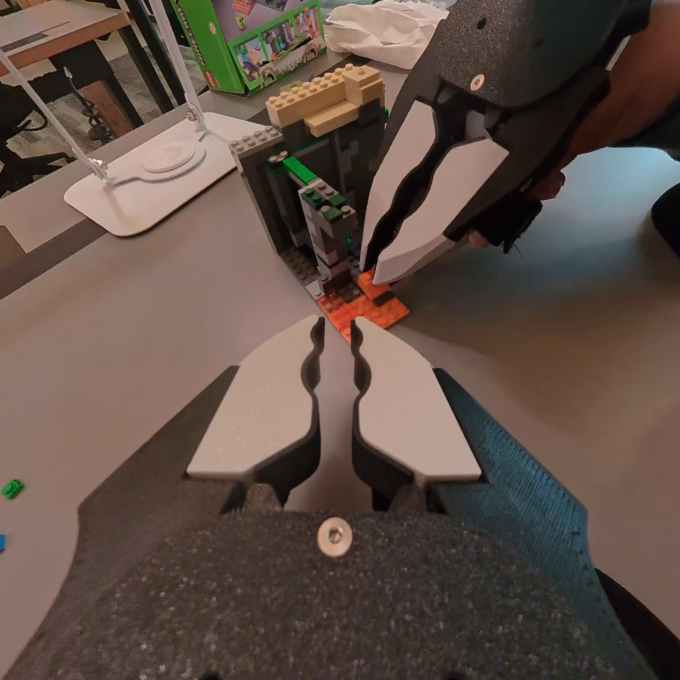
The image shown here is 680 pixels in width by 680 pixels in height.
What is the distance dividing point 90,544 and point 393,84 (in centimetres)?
52.7

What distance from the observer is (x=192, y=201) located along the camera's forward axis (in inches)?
12.07

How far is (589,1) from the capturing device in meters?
0.100

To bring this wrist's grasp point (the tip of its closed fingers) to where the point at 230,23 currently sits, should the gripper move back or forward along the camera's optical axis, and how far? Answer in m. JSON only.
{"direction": "forward", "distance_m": 0.226}

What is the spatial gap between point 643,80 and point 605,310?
4.66 inches

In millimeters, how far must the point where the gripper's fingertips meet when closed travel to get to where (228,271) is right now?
147

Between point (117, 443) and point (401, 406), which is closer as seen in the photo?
point (401, 406)

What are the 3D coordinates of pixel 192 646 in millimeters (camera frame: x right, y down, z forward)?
(-19, 41, 38)

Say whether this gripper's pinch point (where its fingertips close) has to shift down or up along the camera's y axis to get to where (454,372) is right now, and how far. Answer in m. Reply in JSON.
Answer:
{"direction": "down", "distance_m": 0.029}

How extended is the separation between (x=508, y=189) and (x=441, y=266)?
97 mm

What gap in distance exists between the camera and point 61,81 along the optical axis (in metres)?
1.049

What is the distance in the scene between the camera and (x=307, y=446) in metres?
0.070

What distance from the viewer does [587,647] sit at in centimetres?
3.8

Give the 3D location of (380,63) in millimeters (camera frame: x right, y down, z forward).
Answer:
(61, -417, 430)

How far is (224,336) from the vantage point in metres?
0.211

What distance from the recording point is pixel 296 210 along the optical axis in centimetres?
21.1

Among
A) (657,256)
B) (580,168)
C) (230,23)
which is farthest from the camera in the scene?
(230,23)

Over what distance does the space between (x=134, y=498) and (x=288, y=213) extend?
0.641 ft

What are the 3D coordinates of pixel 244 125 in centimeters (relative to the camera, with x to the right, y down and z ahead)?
(-12.4, -28.1, 37.3)

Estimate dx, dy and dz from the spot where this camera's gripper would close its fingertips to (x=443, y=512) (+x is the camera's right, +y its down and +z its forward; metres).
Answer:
(0.022, 0.044, -0.086)

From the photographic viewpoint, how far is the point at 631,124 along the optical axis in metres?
0.140

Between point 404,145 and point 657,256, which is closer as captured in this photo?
point 404,145

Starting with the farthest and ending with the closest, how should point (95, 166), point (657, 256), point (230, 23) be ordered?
point (230, 23) > point (95, 166) > point (657, 256)

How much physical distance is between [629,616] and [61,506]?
0.273 m

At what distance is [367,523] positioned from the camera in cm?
5.1

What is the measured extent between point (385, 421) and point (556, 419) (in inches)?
5.31
